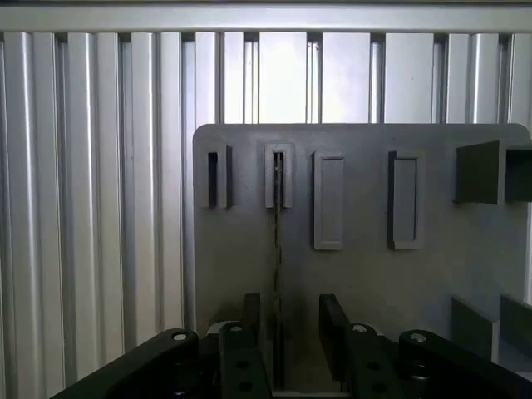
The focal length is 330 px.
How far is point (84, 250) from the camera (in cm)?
21.1
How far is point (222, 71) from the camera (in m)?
0.207
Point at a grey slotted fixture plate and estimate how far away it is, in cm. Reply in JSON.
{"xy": [397, 290], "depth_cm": 20.3}
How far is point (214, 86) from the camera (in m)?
0.206
